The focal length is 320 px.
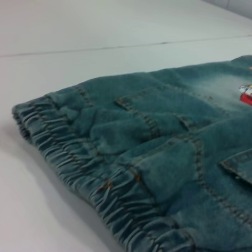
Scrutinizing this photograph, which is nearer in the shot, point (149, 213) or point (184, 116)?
point (149, 213)

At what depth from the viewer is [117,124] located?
1.095ft

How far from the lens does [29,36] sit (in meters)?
0.552

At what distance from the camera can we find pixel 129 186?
0.258 m

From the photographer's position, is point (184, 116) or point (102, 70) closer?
point (184, 116)

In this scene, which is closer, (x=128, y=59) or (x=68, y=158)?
(x=68, y=158)

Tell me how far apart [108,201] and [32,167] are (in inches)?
3.34

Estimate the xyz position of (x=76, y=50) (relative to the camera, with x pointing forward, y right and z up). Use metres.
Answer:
(0.537, -0.082, 0.127)

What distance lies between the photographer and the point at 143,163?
0.904 ft

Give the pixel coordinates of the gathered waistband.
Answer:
(93,173)

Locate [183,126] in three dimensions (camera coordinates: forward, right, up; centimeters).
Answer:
(34.5, 6.1, -0.1)

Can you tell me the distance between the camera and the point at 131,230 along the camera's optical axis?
23.1 cm

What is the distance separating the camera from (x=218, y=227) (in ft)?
0.798

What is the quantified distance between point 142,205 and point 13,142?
14.4 cm

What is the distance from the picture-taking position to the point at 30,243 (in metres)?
0.223

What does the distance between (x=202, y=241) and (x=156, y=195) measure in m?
0.049

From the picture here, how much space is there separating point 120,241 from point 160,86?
0.877 feet

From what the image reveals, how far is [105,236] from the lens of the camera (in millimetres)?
239
